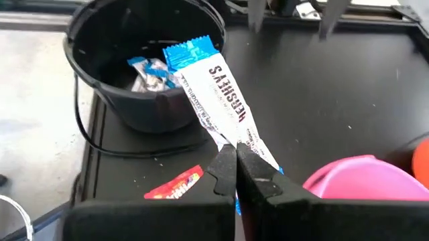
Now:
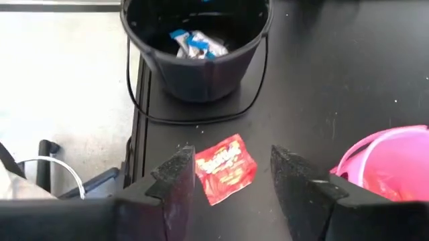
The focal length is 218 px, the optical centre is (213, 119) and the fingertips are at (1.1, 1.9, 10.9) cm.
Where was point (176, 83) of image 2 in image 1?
[129, 115]
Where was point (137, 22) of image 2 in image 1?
[86, 51]
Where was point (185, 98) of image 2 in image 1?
[141, 129]
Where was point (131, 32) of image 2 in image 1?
[75, 63]
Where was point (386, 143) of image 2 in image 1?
[340, 174]
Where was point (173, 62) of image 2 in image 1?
[123, 95]
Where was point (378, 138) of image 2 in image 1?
[332, 169]
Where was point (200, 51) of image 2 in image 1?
[159, 80]
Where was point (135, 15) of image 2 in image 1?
[84, 43]
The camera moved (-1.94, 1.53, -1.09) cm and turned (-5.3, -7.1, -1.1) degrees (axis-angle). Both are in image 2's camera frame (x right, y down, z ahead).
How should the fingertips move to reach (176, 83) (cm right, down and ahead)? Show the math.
Same point in image 1: (129, 115)
Lens distortion: small
Corrected for the turn = (129, 115) rotated by (5.3, 7.1, 1.1) degrees = (159, 94)
Shift in x = 159 - 176 = -17 px
Pixels from centre = 159 - 213 = -54 px
Depth = (focal length * move right - pixels from centre * move ahead) / shift = (218 * (-1.94) - (-54) * (-1.09)) / (-17) = (-422.92 - 58.86) / (-17) = -481.78 / (-17) = 28.3 cm
Right of the camera = (x - centre x) * depth / focal length = (176 - 213) * 28.3 / 218 = -4.8 cm
Down from the camera = (y - centre y) * depth / focal length = (83 - 119) * 28.3 / 218 = -4.7 cm
From the fingertips = (right, down, depth) - fingertips = (-4.8, -4.7, 28.3) - (1.1, 1.9, 10.9) = (-5.9, -6.6, 17.4) cm
Would the fingertips close on that exact spot? no
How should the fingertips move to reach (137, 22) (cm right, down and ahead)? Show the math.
Same point in image 1: (86, 51)
Lens distortion: small
Corrected for the turn = (86, 51) rotated by (5.3, 7.1, 1.1) degrees = (118, 31)
Shift in x = 118 - 137 = -19 px
Pixels from centre = 118 - 213 = -95 px
Depth = (focal length * move right - pixels from centre * move ahead) / shift = (218 * (-1.94) - (-95) * (-1.09)) / (-19) = (-422.92 - 103.55) / (-19) = -526.47 / (-19) = 27.7 cm
Right of the camera: about -9.8 cm
Down from the camera: about -12.4 cm
From the fingertips = (right, down, depth) - fingertips = (-9.8, -12.4, 27.7) - (1.1, 1.9, 10.9) = (-10.9, -14.3, 16.8) cm
Would the fingertips close on that exact spot? no
